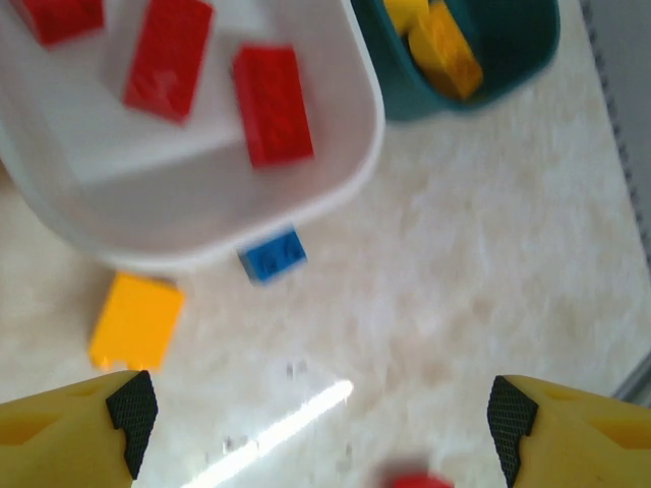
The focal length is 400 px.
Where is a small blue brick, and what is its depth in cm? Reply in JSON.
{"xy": [270, 259], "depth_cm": 22.0}
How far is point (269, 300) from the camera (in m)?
0.242
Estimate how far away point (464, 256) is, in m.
0.321
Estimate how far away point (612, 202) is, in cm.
43.1
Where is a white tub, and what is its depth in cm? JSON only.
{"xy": [150, 195], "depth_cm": 21.0}
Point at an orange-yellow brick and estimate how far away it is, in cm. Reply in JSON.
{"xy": [140, 312], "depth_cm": 18.0}
